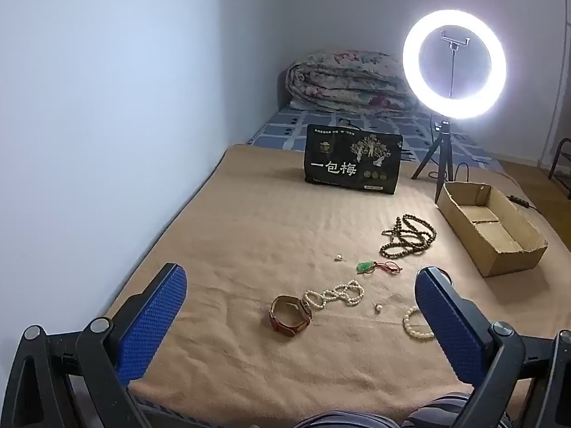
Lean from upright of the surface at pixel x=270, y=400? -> ~90 deg
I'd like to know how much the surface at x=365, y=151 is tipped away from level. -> ~78 deg
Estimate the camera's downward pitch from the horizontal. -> ~36 deg
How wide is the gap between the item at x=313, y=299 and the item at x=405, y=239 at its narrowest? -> ~0.086 m
